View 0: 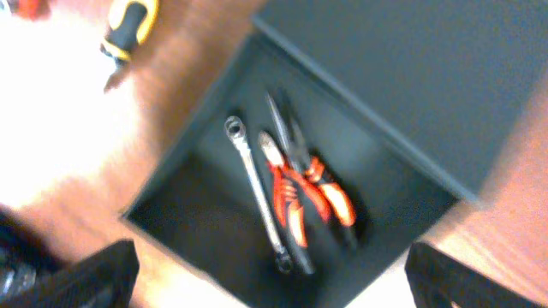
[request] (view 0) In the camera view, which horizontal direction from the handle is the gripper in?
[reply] right
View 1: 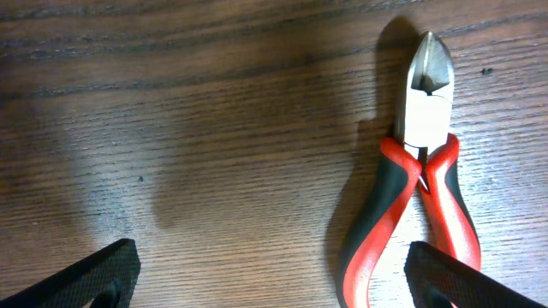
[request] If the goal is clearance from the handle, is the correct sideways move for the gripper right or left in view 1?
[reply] left
